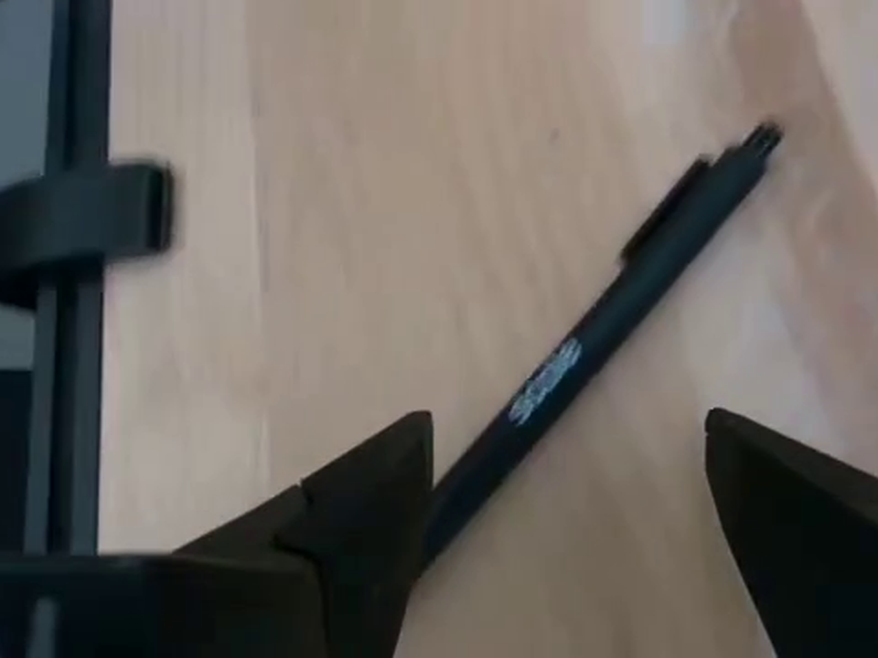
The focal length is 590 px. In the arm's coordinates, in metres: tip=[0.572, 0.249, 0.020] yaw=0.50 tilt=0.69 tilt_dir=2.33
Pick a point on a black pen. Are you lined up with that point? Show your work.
Black pen: pixel (604, 328)
Spot straight below the gripper: (575, 437)
Error right in the image ≈ 0.007 m
Error up in the image ≈ 0.020 m
Image right, in the arm's axes = (cos(yaw), sin(yaw)) = (cos(0.50), sin(0.50)) = (0.878, 0.479)
Image up, in the arm's axes = (-sin(yaw), cos(yaw)) = (-0.479, 0.878)
Move = error right × image right + error up × image up = 0.007 × (0.878, 0.479) + 0.020 × (-0.479, 0.878) = (-0.003, 0.021) m
Goal = tip + move = (0.572, 0.249) + (-0.003, 0.021) = (0.569, 0.270) m
Distance to move = √((-0.003)² + 0.021²) = 0.021 m
Lined up (within 0.02 m)? 0.021 ≥ 0.02, so no
